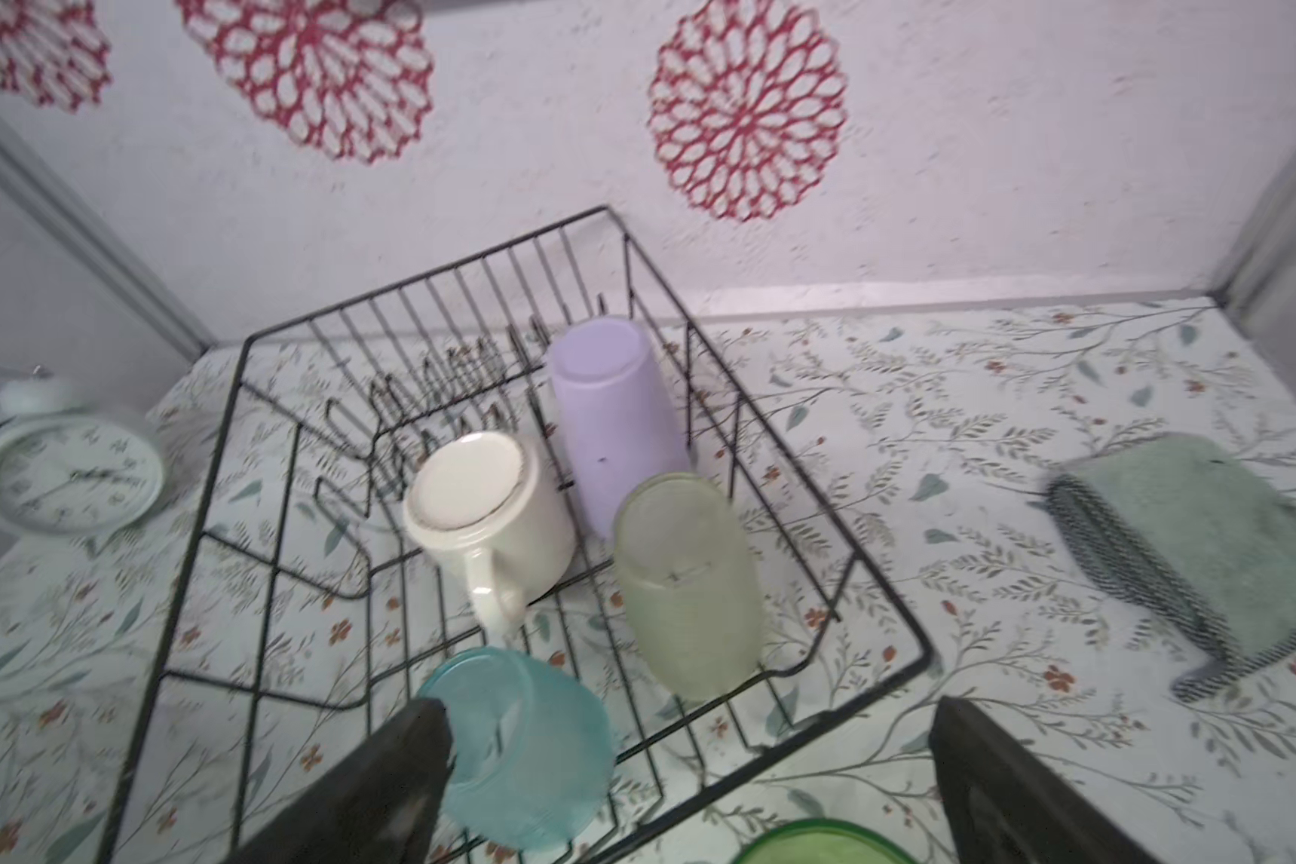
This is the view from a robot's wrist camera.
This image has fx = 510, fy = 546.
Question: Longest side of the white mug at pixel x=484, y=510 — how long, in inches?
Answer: around 4.3 in

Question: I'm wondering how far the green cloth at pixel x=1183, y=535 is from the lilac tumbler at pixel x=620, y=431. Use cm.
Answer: around 35.3 cm

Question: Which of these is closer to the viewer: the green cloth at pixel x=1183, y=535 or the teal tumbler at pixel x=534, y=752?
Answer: the teal tumbler

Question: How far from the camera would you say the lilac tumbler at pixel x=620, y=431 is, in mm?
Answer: around 289 mm

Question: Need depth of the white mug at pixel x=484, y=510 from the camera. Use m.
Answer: around 0.287 m

